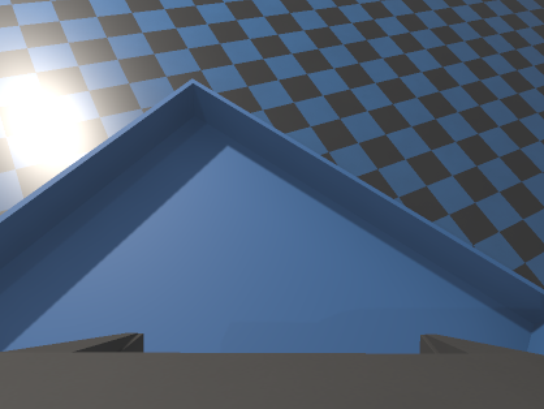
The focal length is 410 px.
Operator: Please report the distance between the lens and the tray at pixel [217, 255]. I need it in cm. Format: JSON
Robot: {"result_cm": 24}
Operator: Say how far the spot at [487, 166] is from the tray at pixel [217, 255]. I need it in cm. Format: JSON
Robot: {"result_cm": 22}
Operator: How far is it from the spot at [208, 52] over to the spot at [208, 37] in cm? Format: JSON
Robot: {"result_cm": 2}
